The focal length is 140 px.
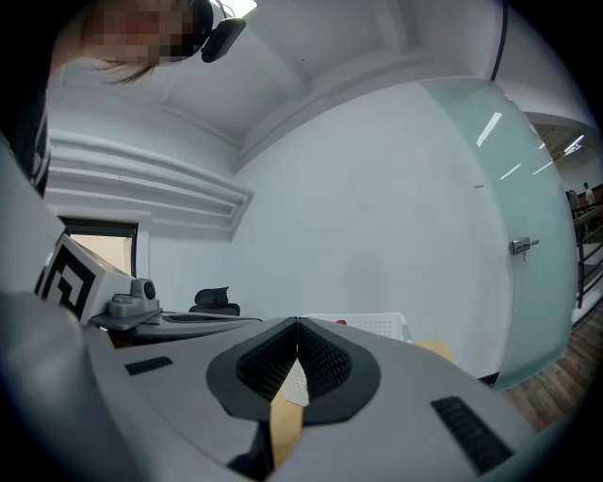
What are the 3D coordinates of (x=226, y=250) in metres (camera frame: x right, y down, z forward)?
(-0.886, 0.063, 1.590)

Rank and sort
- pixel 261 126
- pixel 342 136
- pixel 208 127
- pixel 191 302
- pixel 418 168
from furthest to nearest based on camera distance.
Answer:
pixel 261 126
pixel 208 127
pixel 191 302
pixel 342 136
pixel 418 168

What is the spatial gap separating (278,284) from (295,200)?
75.6cm

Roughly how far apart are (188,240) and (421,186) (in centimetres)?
201.1

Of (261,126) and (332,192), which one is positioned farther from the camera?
(261,126)

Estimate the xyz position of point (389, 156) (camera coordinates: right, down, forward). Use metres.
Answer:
(0.615, -0.618, 0.802)

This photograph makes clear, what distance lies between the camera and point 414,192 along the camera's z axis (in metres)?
0.731

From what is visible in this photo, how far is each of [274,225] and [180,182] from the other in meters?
0.953

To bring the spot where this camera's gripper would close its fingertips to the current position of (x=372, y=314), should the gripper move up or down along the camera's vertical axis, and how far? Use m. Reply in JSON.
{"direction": "down", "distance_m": 0.183}

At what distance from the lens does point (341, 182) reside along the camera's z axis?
980 millimetres

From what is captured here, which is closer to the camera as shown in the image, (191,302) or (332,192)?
(332,192)

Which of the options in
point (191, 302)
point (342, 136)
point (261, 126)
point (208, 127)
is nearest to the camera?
point (342, 136)

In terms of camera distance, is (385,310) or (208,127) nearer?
(385,310)

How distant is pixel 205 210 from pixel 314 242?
129.1 centimetres

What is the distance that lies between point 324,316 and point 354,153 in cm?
109.6

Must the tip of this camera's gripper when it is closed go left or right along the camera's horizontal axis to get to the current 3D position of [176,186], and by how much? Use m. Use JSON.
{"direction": "left", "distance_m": 1.107}

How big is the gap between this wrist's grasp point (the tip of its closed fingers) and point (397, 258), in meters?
0.903

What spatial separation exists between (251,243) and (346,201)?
100.8cm

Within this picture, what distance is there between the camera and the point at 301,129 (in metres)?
1.186

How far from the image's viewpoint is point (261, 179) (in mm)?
1415

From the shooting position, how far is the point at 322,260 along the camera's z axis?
3.397 ft

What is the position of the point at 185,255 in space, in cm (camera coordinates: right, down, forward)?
(-114.8, 9.9, 118.8)

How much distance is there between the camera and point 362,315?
44.3 centimetres

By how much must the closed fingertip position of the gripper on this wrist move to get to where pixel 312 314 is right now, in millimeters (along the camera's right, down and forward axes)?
(53, 226, 433)

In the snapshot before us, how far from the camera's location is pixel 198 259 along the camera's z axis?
1.299 metres

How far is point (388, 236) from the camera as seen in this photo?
2.667 ft

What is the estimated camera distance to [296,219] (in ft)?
3.826
